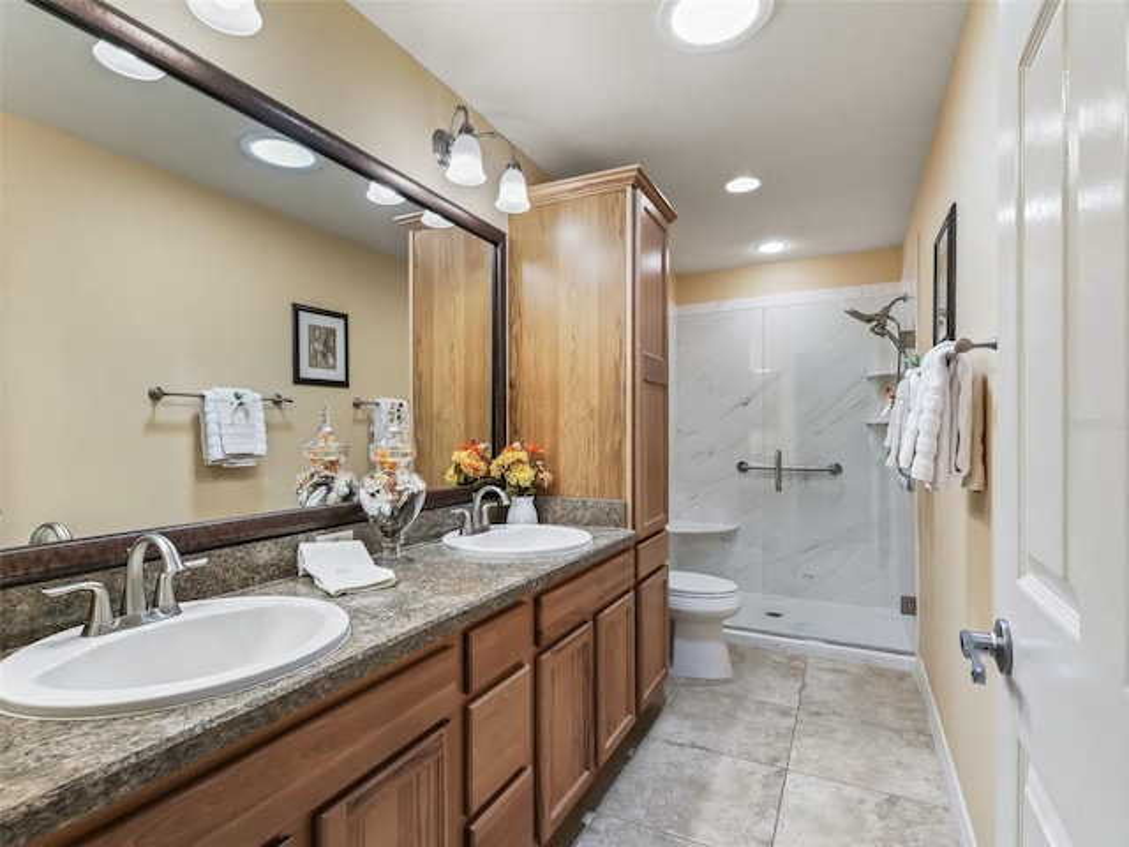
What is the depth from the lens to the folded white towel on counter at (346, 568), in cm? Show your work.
Edge pixels: (302, 574), (391, 569)
True size across the view: about 20.7 cm
Apparent size = sqrt((391 - 302)^2 + (574 - 569)^2) = 89 px
Focal length: about 560 px
Distance = focal length * true size / apparent size = 560 * 20.7 / 89 = 130.2 cm
